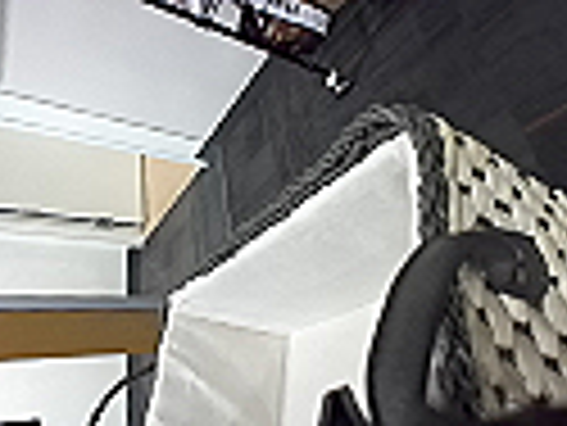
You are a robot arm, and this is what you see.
Question: Estimate depth: pixel <528, 56>. (in centimetres) Answer in a sentence.
Answer: Looking through the camera, pixel <528, 56> is about 94 cm away.

Question: Please report how much more distance separates the camera from pixel <102, 201> than from pixel <269, 133>. (in centimetres) Answer in a sentence.
Answer: Relative to pixel <269, 133>, pixel <102, 201> is further back by 120 cm.

Question: Estimate depth: pixel <532, 97>. (in centimetres) Answer in a sentence.
Answer: Pixel <532, 97> sits 92 cm from the camera.

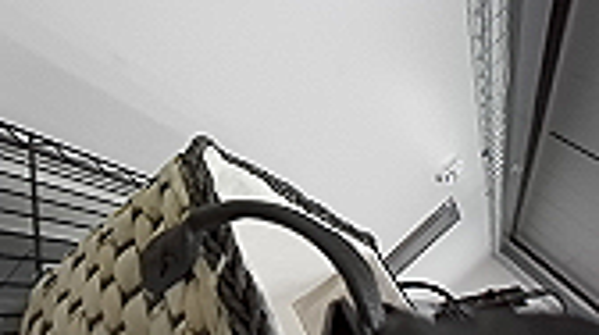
Question: Estimate depth: pixel <508, 244>. (in centimetres) Answer in a sentence.
Answer: Looking through the camera, pixel <508, 244> is about 363 cm away.

Question: Please report how much more distance separates the camera from pixel <597, 261> than from pixel <187, 48>. (in centimetres) Answer in a sentence.
Answer: Relative to pixel <187, 48>, pixel <597, 261> is further back by 201 cm.

Question: Estimate depth: pixel <290, 122>. (in centimetres) Answer in a sentence.
Answer: Pixel <290, 122> sits 75 cm from the camera.

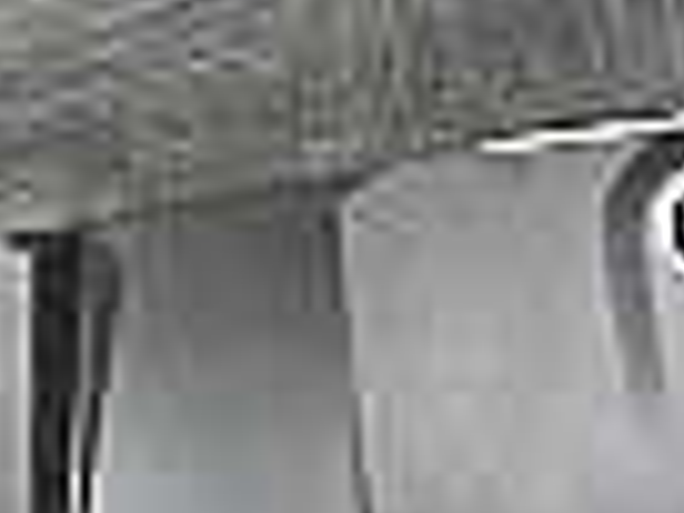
Question: Estimate depth: pixel <467, 296>. (in centimetres) Answer in a sentence.
Answer: Looking through the camera, pixel <467, 296> is about 42 cm away.

Question: Please report how much more distance separates the camera from pixel <427, 15> than from pixel <407, 286>. (in centimetres) Answer in a sentence.
Answer: Relative to pixel <407, 286>, pixel <427, 15> is further back by 29 cm.

Question: Estimate depth: pixel <125, 487>. (in centimetres) Answer in a sentence.
Answer: Pixel <125, 487> sits 50 cm from the camera.

